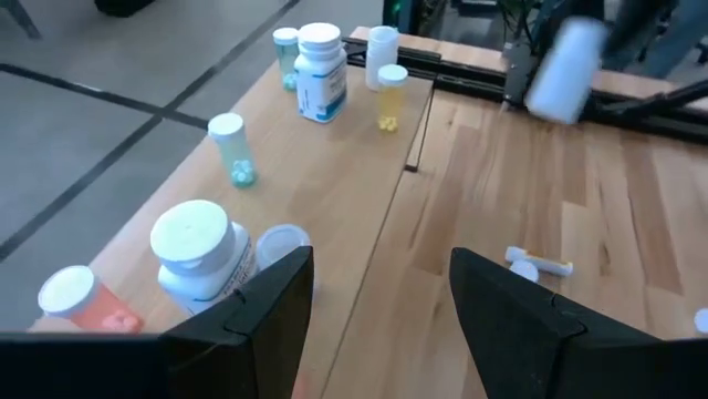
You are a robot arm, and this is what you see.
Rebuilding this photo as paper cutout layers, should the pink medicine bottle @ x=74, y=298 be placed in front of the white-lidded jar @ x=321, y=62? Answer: yes
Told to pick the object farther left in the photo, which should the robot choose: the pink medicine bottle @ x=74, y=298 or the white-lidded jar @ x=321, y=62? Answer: the pink medicine bottle
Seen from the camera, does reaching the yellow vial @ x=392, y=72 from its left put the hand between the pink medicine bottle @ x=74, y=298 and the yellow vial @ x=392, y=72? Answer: yes
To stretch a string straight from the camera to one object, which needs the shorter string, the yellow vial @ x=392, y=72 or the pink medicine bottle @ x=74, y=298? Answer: the pink medicine bottle
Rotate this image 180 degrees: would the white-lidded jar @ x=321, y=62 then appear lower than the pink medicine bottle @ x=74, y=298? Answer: yes
